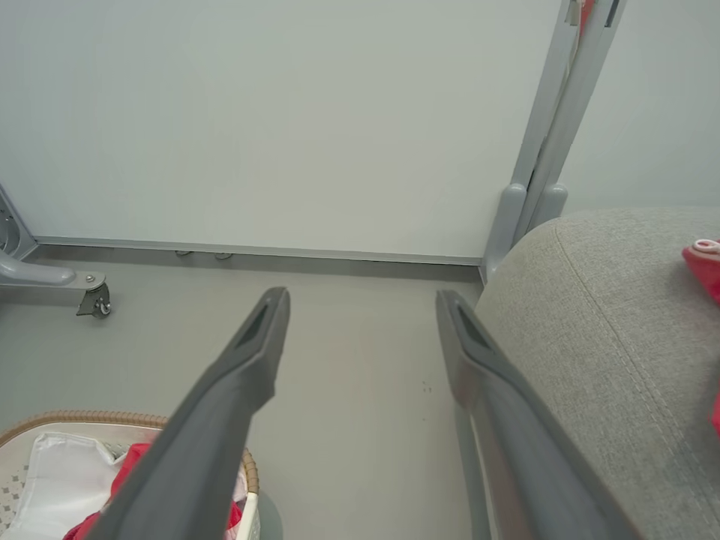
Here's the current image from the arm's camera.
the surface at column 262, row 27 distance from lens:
494 mm.
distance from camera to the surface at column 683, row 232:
308 mm.
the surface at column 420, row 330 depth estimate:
684 mm.
